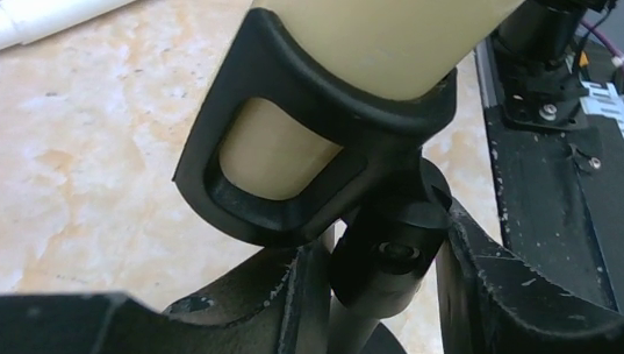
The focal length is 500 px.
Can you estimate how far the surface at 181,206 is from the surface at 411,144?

248 millimeters

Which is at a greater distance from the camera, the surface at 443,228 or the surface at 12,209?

the surface at 12,209

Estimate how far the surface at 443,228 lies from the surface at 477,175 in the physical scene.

247 millimeters

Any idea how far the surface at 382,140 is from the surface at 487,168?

294 millimeters

